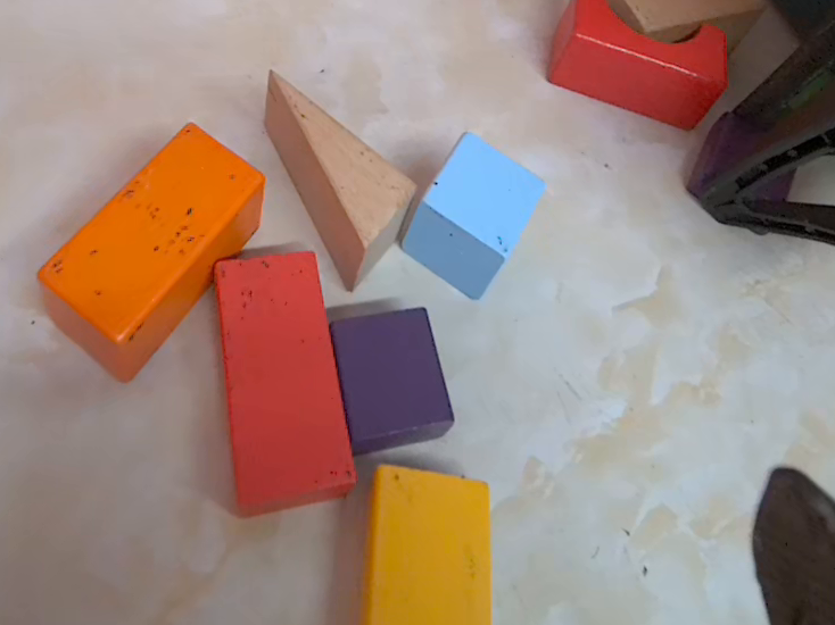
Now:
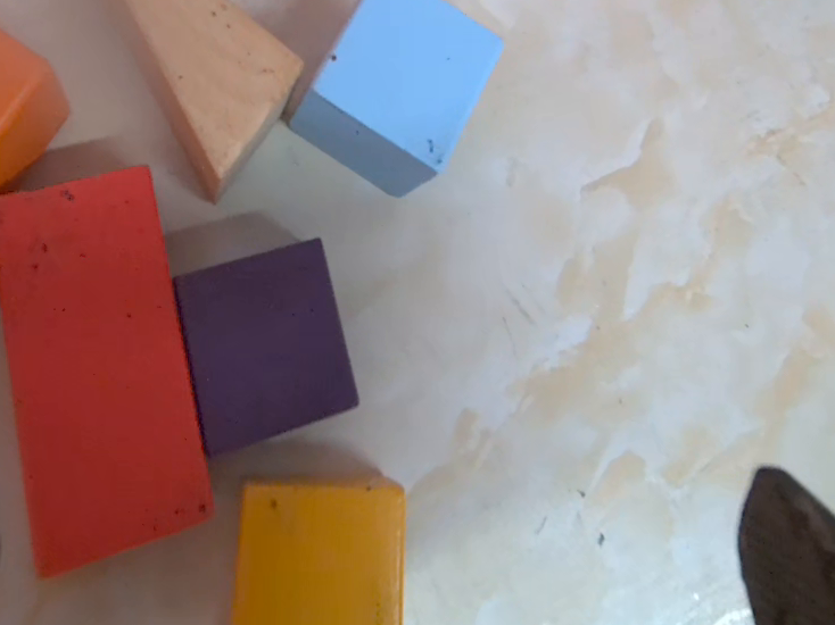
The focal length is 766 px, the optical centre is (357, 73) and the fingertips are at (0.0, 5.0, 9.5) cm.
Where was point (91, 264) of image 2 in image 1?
[278, 306]
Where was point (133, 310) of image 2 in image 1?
[305, 338]
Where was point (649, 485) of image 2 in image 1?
[681, 534]
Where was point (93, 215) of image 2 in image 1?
[280, 277]
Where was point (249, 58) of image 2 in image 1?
[383, 180]
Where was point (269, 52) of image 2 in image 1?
[395, 177]
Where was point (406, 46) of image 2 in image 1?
[483, 179]
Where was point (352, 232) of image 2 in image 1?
[445, 321]
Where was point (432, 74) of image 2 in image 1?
[501, 198]
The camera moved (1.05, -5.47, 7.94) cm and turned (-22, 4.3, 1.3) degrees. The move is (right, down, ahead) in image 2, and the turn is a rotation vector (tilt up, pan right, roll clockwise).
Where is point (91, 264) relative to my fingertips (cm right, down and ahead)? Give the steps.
Match in image 1: (278, 306)
Lens distortion: small
Without the rotation = (278, 306) rotated by (22, -4.3, -1.3) degrees = (225, 8)
Disparity in y = 8 - 264 = -256 px
Pixels from centre = 8 - 73 = -65 px
Depth = (focal length · move down - pixels from centre · move ahead) / disparity = (766 · (-5.47) - (-65) · 7.94) / (-256) = (-4190.02 - (-516.1)) / (-256) = -3673.92 / (-256) = 14.4 cm
Right of the camera ≈ -5.0 cm
Down from the camera ≈ 3.3 cm
Offset = (right, down, depth) - fingertips = (-5.0, 3.3, 14.4) - (0.0, 5.0, 9.5) = (-5.0, -1.7, 4.9) cm
Between the fingers? no
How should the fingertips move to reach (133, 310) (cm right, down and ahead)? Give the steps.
Match in image 1: (305, 338)
Lens distortion: small
Without the rotation = (305, 338) rotated by (22, -4.3, -1.3) degrees = (253, 36)
Disparity in y = 36 - 310 = -274 px
Pixels from centre = 36 - 73 = -37 px
Depth = (focal length · move down - pixels from centre · move ahead) / disparity = (766 · (-5.47) - (-37) · 7.94) / (-274) = (-4190.02 - (-293.78)) / (-274) = -3896.24 / (-274) = 14.2 cm
Right of the camera ≈ -4.2 cm
Down from the camera ≈ 4.1 cm
Offset = (right, down, depth) - fingertips = (-4.2, 4.1, 14.2) - (0.0, 5.0, 9.5) = (-4.2, -0.9, 4.7) cm
Between the fingers? no
